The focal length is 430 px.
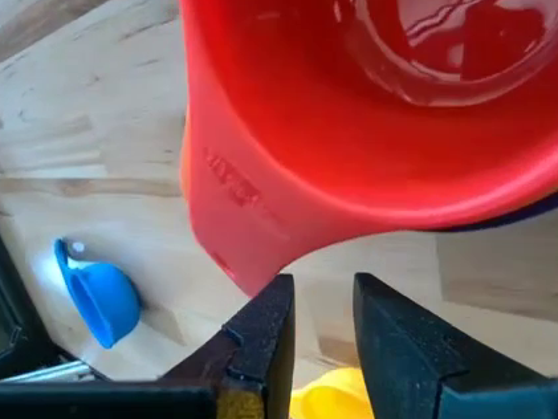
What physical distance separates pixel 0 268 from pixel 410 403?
598mm

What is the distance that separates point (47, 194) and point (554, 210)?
14.44 inches

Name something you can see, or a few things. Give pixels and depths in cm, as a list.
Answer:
- red cup (426,97): 10.7 cm

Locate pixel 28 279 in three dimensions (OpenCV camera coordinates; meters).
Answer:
(-0.305, 0.085, 0.523)

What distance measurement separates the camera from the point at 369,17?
112mm

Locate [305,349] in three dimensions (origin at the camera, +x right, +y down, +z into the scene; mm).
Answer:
(13, 70, 212)

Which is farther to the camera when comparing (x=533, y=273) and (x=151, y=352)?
(x=151, y=352)

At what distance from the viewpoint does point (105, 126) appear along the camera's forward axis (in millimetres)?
253

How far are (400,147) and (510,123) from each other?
22 millimetres

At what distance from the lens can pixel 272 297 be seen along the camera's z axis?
0.287 ft

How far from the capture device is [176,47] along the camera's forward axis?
7.31 inches

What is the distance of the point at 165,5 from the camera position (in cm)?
18.1

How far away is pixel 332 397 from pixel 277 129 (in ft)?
0.454

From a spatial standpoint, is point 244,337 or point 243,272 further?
point 243,272

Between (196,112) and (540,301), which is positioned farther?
(540,301)

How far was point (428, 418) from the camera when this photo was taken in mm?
62

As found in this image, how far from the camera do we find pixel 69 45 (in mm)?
243

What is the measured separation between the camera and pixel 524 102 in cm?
9.0
